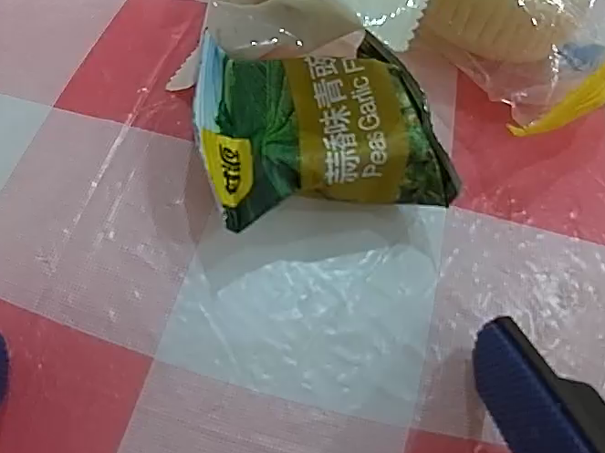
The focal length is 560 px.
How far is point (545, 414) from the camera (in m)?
0.079
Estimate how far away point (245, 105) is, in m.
0.132
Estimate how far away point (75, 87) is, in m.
0.161
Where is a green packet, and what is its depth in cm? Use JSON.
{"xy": [338, 128], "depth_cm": 12.3}
